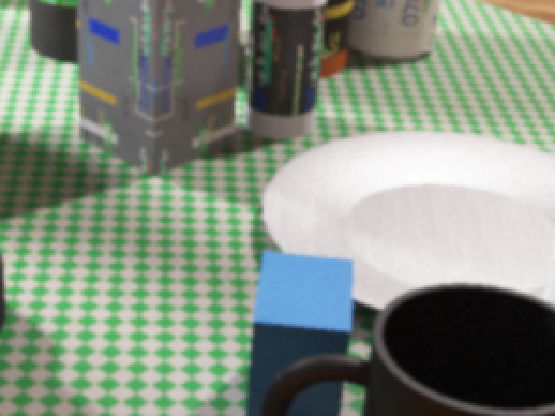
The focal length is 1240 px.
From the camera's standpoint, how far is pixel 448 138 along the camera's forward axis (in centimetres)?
74.2

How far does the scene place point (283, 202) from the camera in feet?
2.168

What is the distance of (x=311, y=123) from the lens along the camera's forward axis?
767 millimetres

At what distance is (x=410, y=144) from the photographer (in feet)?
2.409

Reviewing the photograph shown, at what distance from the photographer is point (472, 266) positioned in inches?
25.01

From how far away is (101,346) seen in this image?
55.8 cm

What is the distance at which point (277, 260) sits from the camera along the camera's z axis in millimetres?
524

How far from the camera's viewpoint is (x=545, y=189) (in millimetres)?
704
